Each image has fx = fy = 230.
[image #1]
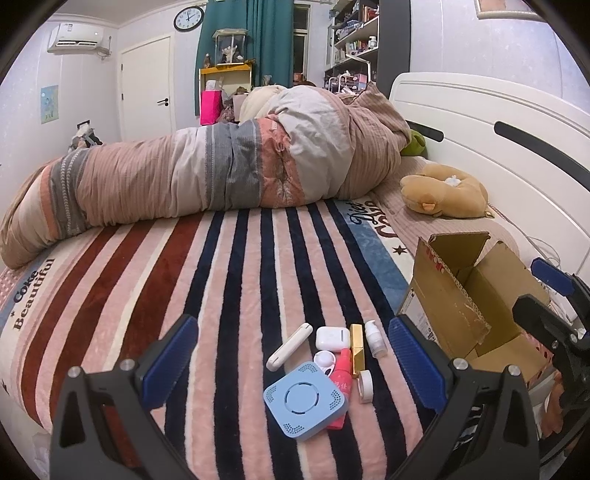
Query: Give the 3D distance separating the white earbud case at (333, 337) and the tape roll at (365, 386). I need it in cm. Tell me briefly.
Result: About 9.7cm apart.
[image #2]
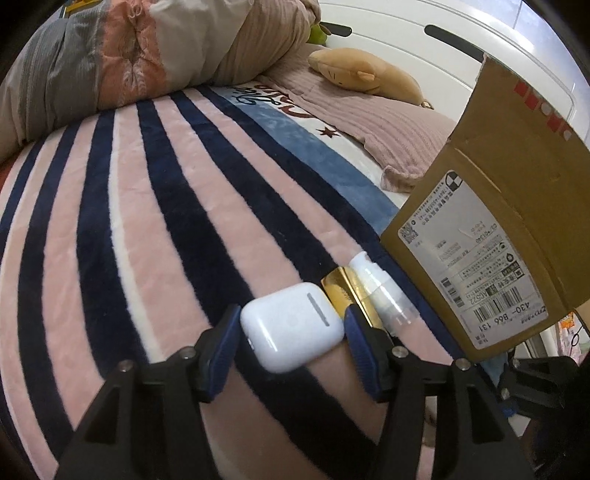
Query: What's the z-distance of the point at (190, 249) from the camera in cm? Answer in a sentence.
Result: I'd estimate 13.2cm.
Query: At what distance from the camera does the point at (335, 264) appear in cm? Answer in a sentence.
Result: The point at (335, 264) sits about 16.1cm away.
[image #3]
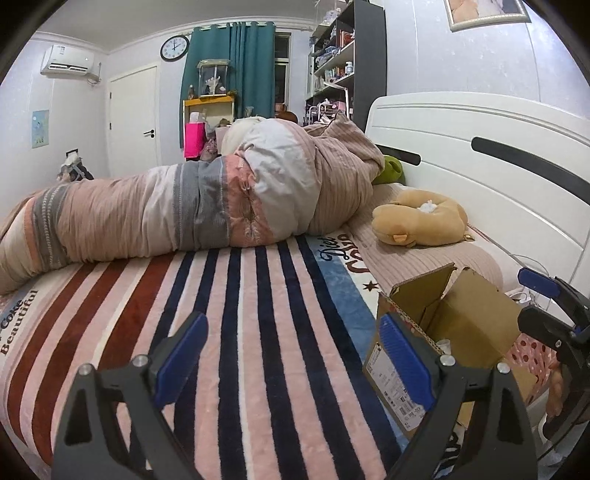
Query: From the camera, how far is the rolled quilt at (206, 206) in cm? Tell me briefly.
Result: About 55.1cm from the camera.
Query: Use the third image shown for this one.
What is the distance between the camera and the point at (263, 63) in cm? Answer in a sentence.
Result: The camera is 207.9cm from the point at (263, 63).
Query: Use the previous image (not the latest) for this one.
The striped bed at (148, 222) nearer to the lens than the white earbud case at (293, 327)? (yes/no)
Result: no
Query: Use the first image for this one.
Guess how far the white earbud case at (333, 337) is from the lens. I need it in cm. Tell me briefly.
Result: About 31.3cm.
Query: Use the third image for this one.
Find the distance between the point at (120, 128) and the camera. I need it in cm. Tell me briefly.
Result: Roughly 211.1cm from the viewpoint.
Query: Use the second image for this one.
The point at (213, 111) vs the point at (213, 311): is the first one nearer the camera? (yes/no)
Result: no
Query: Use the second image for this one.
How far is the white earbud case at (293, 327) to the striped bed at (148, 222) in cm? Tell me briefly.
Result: Straight line: 12.0cm.
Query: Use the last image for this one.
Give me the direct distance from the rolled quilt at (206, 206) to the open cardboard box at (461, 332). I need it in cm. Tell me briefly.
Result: Close to 60.8cm.
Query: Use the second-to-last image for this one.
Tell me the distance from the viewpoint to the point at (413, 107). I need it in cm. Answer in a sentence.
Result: It's about 30.6cm away.
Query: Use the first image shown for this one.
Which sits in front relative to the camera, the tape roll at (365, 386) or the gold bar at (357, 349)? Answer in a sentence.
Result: That would be the tape roll.
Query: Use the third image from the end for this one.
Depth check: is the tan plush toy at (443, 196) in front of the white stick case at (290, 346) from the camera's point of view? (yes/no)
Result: no
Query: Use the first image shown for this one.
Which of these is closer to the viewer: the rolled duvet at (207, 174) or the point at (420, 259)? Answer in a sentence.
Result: The point at (420, 259) is closer to the camera.
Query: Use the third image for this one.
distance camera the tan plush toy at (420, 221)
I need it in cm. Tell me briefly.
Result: Looks like 49.1cm.
